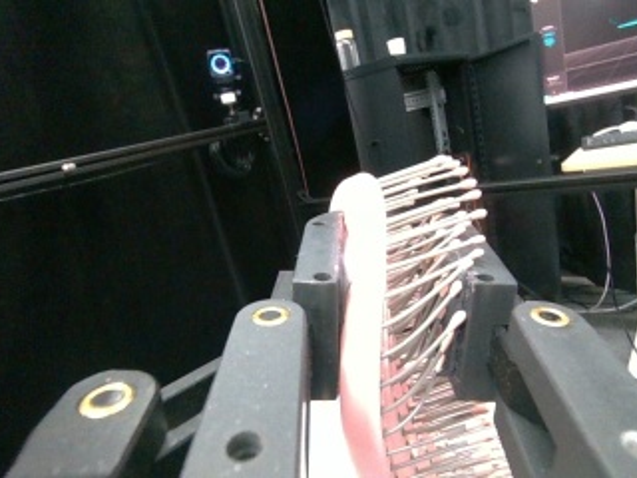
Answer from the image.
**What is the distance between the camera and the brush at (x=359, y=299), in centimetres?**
8.2 cm

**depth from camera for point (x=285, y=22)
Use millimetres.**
1390 mm

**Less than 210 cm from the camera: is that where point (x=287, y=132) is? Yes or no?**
yes

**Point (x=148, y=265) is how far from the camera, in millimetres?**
1283 mm

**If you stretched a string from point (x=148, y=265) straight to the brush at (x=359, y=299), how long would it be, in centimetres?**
130.0 cm

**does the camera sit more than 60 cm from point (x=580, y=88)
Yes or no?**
yes

